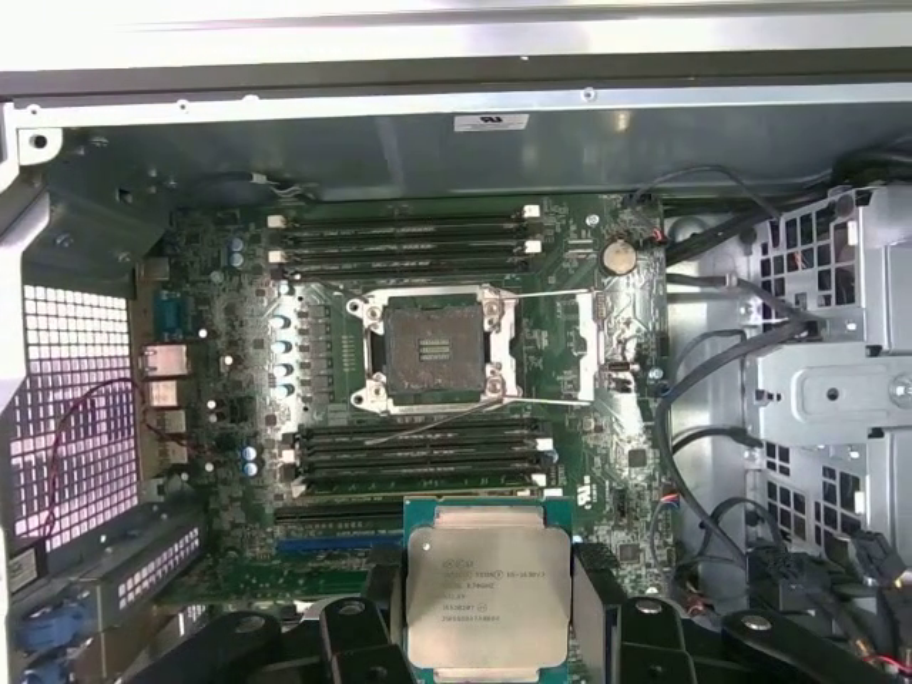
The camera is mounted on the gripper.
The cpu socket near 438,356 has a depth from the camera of 341 mm.
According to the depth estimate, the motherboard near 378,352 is 342 mm from the camera.
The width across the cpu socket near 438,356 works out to 87 mm.
